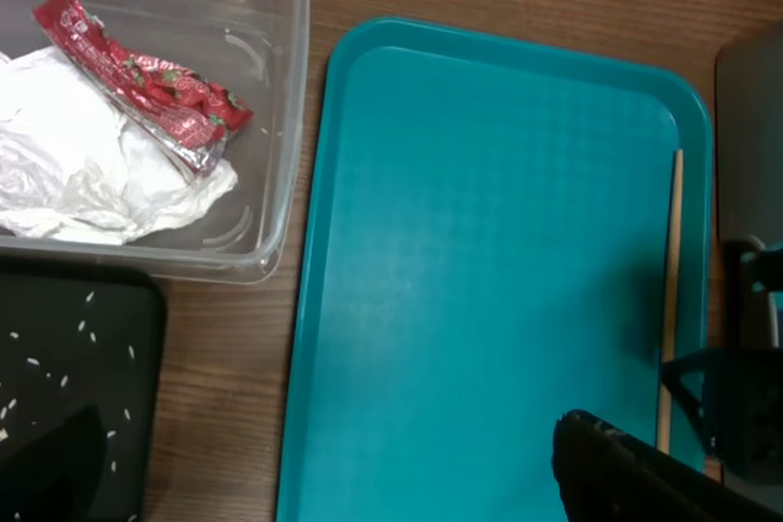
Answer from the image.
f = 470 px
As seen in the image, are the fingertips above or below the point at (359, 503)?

Above.

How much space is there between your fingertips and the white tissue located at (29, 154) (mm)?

273 mm.

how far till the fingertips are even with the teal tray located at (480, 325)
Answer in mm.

213 mm.

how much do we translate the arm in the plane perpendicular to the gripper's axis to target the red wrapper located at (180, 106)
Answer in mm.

Left 91 mm, up 32 mm.

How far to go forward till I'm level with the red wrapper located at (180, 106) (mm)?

227 mm.

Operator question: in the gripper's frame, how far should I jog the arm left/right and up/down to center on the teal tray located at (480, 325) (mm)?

Right 107 mm, down 117 mm.

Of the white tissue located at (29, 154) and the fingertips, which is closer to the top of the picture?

The white tissue located at (29, 154).

